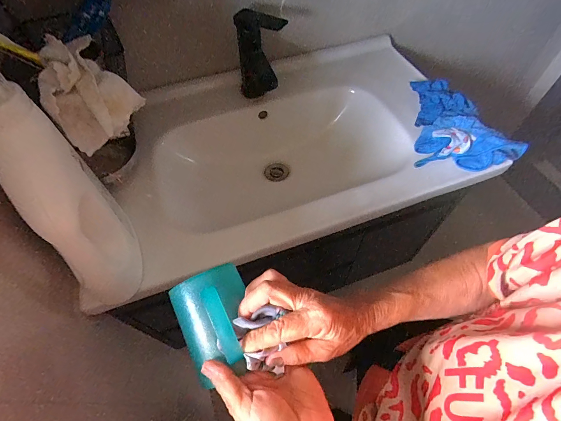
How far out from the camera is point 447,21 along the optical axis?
786mm

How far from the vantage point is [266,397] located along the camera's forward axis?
243mm

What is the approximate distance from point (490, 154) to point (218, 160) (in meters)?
0.556

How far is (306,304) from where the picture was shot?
279 mm

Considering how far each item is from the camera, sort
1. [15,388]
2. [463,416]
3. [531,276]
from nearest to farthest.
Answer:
1. [463,416]
2. [531,276]
3. [15,388]

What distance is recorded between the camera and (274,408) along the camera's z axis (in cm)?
23.5

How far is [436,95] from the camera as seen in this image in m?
0.627

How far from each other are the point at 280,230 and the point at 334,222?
0.096 metres

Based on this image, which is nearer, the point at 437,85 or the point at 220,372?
the point at 220,372

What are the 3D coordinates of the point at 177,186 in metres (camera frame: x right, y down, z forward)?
(-0.214, -0.049, 0.626)

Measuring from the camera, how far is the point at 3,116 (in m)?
0.299

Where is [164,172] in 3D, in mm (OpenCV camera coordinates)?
(-235, -77, 612)

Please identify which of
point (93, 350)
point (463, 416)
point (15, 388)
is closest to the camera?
point (463, 416)

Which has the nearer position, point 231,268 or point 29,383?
point 231,268

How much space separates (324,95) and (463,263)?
516 millimetres

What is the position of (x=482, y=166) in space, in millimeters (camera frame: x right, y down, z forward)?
(377, -83, 565)

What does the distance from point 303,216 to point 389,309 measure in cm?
24.9

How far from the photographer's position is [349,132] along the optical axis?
2.420 ft

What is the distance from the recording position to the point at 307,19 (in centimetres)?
70.4

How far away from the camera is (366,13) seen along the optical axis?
775 millimetres

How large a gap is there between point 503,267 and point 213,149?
0.584 meters

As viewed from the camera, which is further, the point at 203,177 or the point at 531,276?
the point at 203,177

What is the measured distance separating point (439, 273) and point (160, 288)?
39.7cm
